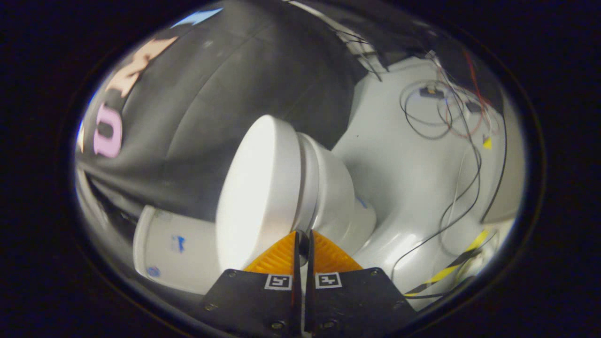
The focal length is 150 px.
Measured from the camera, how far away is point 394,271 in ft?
1.024

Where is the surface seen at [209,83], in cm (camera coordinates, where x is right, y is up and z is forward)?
(-37.1, 40.9, 40.4)

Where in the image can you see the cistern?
[173,249]

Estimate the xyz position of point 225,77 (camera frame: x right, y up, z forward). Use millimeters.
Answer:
(-308, 430, 415)

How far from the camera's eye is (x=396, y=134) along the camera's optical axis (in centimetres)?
52.5

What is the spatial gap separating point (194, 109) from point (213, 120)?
10.8cm

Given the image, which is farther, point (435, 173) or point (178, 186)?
point (178, 186)

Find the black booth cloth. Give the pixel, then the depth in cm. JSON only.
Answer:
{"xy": [225, 84], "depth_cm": 43.5}

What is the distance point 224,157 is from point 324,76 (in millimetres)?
631

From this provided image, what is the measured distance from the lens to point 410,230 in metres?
0.349

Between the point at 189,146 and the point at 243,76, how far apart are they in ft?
1.344

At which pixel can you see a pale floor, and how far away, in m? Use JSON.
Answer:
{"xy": [412, 178], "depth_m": 0.412}

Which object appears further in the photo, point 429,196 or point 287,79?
point 287,79

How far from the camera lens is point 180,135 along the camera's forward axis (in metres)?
0.480

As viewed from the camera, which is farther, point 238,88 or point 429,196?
point 238,88

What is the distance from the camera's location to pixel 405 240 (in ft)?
1.131

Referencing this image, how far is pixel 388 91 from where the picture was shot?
59.6 centimetres

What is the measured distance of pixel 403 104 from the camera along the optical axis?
0.519 metres

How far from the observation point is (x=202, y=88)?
0.404 m

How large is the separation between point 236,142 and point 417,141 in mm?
729
